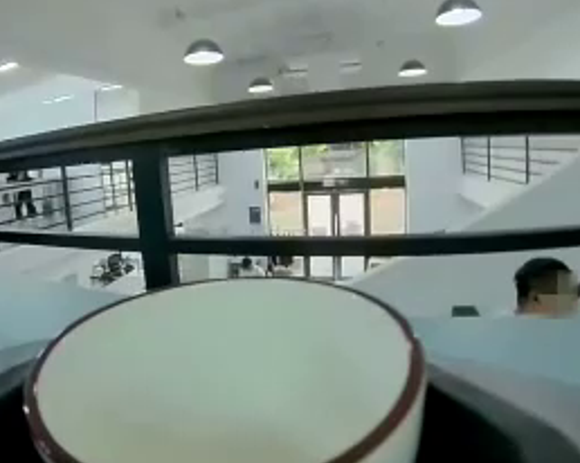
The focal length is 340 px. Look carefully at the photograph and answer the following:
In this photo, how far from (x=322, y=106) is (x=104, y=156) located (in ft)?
1.291

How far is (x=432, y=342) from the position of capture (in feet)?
1.039

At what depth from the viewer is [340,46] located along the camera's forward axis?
525.3cm

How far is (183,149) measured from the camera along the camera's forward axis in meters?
0.514

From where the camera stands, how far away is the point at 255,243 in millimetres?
554

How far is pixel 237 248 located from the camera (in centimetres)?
56.2

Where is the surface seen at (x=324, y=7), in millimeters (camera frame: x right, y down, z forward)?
(591, -3169, 4278)

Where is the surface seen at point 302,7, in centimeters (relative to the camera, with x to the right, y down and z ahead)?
(26.5, -316.8, 425.7)

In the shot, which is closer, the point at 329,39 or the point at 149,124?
the point at 149,124

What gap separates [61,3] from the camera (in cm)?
273.9

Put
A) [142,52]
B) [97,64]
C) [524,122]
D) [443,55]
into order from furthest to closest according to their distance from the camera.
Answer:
[443,55]
[142,52]
[97,64]
[524,122]

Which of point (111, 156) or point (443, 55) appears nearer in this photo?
point (111, 156)

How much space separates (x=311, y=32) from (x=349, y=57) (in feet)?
2.763

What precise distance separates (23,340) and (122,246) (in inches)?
12.44

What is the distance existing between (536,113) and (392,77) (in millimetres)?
5710

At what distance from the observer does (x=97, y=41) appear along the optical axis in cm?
343.0

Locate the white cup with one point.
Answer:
[228, 410]

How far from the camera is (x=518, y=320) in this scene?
1.096 ft
